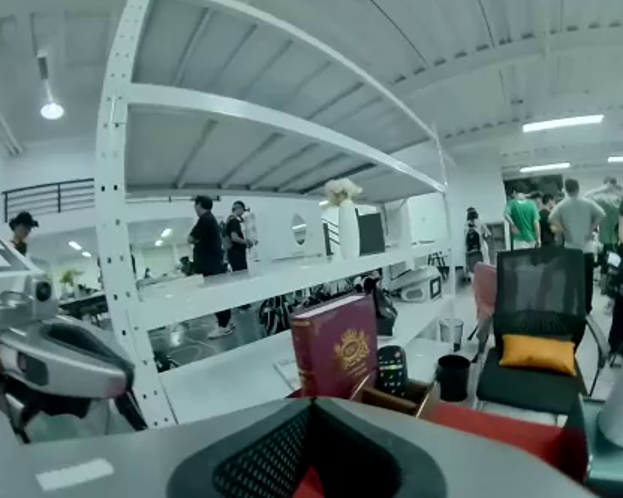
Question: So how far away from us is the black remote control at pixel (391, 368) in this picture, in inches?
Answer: 11.3 inches.

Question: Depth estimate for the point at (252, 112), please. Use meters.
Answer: 0.521 meters.

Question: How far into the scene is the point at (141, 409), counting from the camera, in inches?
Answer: 11.1 inches.

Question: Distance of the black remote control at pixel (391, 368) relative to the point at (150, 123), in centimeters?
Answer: 71.2 centimeters.

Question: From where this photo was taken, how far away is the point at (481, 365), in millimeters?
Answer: 785 millimeters.

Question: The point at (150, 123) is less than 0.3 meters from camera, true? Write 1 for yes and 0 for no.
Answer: 0

